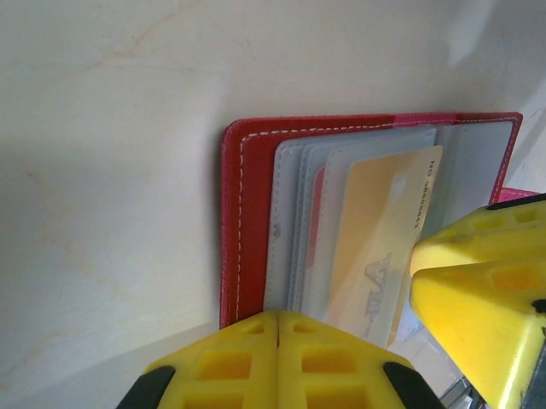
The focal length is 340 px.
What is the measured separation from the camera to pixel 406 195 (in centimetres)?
11.0

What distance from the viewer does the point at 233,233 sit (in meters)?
0.076

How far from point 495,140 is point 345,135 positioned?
0.104m

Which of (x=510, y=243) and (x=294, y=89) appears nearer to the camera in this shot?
(x=294, y=89)

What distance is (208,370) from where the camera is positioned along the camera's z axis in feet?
0.226

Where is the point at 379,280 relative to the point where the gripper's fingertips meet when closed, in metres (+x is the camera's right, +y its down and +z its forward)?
(0.036, -0.008, 0.024)

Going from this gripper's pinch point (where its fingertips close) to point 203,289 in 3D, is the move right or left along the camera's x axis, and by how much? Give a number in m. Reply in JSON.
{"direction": "left", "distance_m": 0.019}

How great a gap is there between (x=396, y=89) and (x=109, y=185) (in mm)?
87

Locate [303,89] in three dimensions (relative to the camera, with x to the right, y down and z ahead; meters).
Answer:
(0.007, -0.028, 0.081)

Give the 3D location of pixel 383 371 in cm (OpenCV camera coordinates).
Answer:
(2.0, 3.1, 6.1)

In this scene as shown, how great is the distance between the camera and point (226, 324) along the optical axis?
86 mm

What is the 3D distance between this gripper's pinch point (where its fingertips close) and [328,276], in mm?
21

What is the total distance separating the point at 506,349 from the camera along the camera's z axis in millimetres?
84

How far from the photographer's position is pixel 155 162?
0.213 ft

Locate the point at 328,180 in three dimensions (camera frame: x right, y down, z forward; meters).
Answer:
(0.014, -0.006, 0.085)

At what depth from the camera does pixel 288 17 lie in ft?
0.238

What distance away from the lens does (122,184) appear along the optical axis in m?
0.062

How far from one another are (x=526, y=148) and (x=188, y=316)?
22.1 cm

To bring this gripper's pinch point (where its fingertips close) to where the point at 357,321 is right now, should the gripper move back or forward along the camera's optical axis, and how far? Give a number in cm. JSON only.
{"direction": "forward", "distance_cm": 2.3}

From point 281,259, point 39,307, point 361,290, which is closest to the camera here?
point 39,307

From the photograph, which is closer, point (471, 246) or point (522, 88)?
point (471, 246)

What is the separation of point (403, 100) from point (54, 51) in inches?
3.77

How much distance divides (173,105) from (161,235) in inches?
1.06

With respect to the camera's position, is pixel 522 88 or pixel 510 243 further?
pixel 522 88

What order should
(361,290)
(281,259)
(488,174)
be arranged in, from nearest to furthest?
(281,259) < (361,290) < (488,174)

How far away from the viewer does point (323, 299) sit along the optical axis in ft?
0.330

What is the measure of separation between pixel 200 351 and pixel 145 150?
4.2cm
